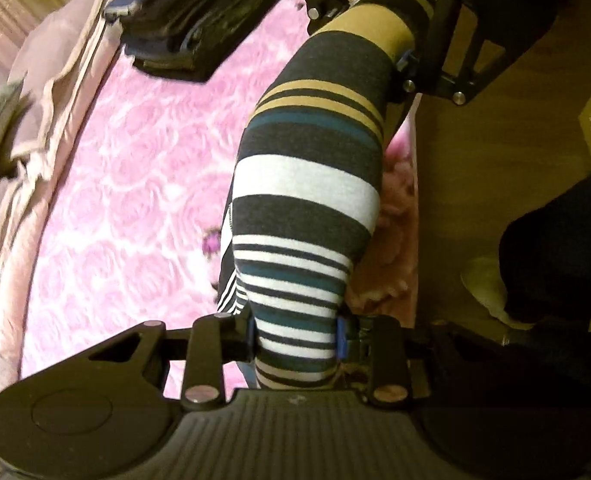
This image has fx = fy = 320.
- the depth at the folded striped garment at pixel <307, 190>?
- The folded striped garment at pixel <307, 190> sits about 0.104 metres away.
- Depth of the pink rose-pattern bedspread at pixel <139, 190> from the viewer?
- 0.511 metres.
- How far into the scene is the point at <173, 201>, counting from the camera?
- It's roughly 0.486 metres from the lens.
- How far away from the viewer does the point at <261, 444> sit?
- Maybe 0.049 metres.
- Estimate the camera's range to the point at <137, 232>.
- 0.488 metres from the camera.
